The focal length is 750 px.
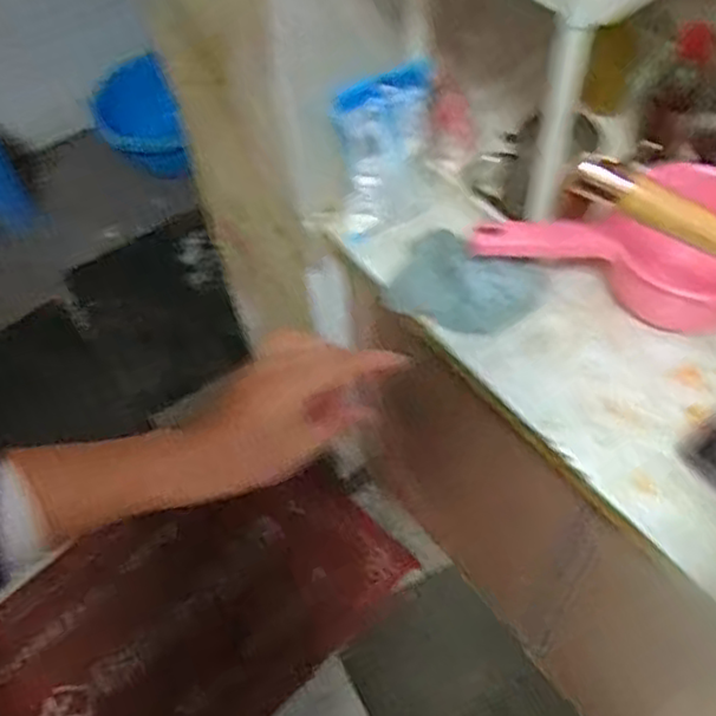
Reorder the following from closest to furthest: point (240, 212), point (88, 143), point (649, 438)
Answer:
1. point (649, 438)
2. point (240, 212)
3. point (88, 143)

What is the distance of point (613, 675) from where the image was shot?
113.7 cm

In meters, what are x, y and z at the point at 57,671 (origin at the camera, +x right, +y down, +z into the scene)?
(-0.495, 0.516, 1.231)

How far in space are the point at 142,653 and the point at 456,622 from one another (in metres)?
0.530

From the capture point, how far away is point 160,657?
1263 mm

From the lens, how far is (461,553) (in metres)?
1.260

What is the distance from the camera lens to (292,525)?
51.75 inches

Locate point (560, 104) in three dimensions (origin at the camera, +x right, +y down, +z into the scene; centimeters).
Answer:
(16.2, -20.3, 59.9)

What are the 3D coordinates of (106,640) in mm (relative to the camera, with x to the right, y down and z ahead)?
(-428, 482, 1273)

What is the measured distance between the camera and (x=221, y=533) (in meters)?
1.322

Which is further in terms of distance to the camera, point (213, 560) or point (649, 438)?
point (213, 560)

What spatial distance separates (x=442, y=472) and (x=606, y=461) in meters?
0.628

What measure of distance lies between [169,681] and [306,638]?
0.240 m

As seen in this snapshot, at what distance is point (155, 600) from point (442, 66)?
1014 millimetres

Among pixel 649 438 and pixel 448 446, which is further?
pixel 448 446

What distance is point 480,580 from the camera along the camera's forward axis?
1231mm

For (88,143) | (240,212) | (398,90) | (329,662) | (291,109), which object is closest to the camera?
(398,90)

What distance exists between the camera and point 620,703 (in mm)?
1122

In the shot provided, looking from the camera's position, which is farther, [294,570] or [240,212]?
[294,570]

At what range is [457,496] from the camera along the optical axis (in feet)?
4.124

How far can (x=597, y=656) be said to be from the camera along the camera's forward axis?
3.794 feet

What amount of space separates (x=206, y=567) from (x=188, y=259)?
74.9 cm

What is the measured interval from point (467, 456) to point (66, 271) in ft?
3.666
